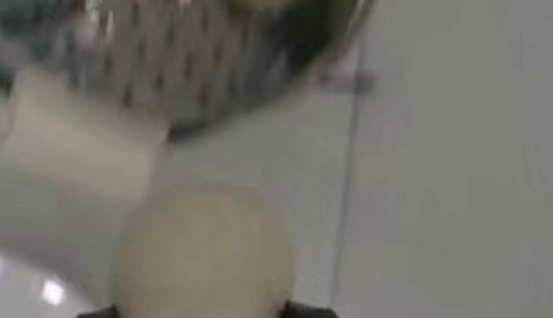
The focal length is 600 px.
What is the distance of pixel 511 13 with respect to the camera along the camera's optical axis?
0.74m

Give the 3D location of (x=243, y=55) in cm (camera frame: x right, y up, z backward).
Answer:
(-2.4, 7.1, -42.1)

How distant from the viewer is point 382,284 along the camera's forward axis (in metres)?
0.63

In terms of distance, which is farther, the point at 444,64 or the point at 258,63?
the point at 444,64

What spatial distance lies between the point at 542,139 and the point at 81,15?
0.58m

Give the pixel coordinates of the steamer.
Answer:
(62,0)

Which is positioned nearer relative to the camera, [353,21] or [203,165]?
[353,21]

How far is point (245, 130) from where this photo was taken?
0.58 m

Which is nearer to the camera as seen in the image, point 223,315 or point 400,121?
point 223,315

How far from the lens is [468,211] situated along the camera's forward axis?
693mm

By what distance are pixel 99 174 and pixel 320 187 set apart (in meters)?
0.34

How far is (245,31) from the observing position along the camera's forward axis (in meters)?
0.42

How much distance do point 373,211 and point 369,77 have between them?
137 millimetres

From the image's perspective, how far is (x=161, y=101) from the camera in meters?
0.39

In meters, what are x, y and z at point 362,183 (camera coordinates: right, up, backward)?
(0.084, -0.026, -0.629)

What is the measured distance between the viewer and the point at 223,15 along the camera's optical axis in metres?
0.42

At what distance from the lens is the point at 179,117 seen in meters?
0.39

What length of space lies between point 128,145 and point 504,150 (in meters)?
0.53
